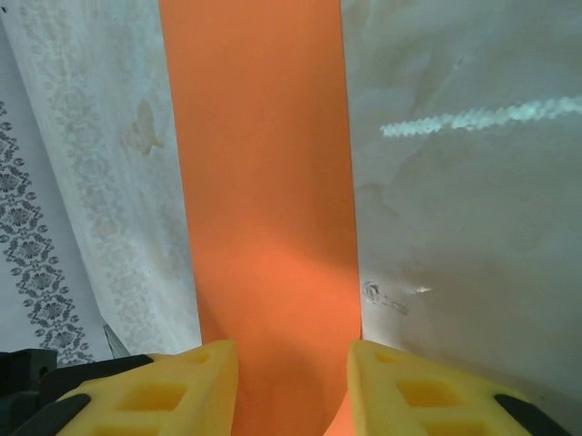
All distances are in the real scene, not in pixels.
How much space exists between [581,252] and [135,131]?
0.695 ft

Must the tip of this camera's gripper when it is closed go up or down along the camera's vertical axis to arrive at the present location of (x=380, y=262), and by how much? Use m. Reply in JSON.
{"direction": "up", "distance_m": 0.025}

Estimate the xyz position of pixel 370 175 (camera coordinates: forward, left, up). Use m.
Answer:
(0.086, -0.019, 0.011)

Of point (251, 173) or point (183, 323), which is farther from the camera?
point (183, 323)

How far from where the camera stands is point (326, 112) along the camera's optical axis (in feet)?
0.298

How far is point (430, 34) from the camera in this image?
0.066 m

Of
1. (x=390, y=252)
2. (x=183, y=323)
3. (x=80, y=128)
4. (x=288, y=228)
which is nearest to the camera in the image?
(x=390, y=252)

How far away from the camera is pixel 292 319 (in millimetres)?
131

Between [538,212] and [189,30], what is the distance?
12.6 cm

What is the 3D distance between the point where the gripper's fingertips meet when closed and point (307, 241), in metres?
0.035

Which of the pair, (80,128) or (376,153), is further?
(80,128)

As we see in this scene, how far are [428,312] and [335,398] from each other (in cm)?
5.8

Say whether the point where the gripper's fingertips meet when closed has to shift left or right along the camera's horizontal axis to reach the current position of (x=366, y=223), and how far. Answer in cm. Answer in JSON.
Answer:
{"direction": "right", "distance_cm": 1.8}

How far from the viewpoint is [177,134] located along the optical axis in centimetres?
16.3

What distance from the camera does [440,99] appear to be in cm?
6.8

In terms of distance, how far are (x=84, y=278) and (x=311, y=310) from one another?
25.94 inches

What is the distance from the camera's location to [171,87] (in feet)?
0.507

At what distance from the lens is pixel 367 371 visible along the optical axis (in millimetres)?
75

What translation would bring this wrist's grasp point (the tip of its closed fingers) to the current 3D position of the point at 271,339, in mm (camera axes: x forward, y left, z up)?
(54, 9, -13)

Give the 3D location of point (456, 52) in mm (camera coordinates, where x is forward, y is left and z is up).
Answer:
(63, -29, 30)

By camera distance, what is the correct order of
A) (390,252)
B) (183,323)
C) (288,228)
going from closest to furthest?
(390,252)
(288,228)
(183,323)

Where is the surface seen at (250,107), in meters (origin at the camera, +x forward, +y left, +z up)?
(0.115, 0.013, 0.037)

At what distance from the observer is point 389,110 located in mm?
77

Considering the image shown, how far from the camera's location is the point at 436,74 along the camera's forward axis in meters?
0.067

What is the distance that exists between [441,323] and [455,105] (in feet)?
0.158

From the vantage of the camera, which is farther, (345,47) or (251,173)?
(251,173)

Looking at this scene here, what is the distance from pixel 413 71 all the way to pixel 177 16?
4.08 inches
